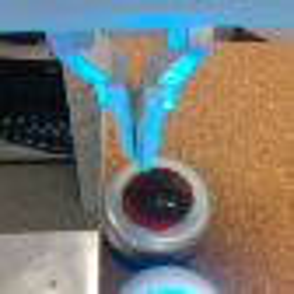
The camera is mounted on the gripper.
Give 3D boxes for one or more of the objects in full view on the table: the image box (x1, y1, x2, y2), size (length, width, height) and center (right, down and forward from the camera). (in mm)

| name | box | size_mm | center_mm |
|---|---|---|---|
| silver round jar | [102, 158, 210, 262] | [64, 64, 40] | [4, 43, 235] |

